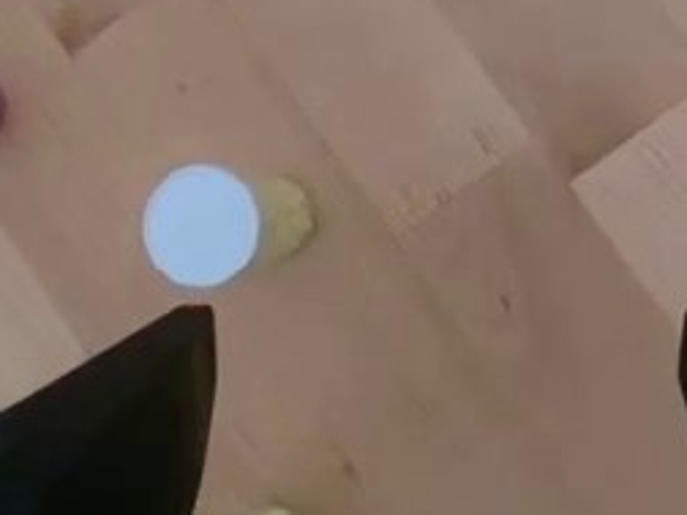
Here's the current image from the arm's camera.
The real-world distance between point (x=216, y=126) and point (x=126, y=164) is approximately 0.030 m.
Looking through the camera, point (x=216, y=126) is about 0.253 m away.
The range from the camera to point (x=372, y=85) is 0.243 m.
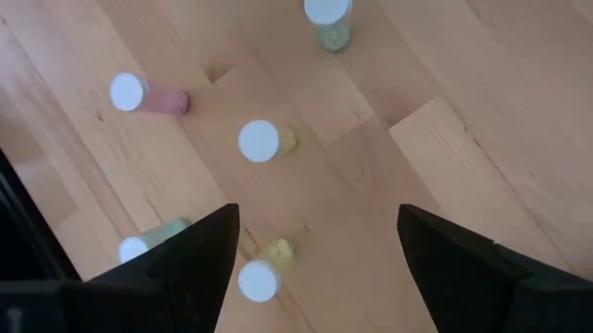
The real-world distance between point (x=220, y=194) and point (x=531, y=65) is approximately 0.251 m.
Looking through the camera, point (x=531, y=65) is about 0.201 m away.
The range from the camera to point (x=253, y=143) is 0.186 m.
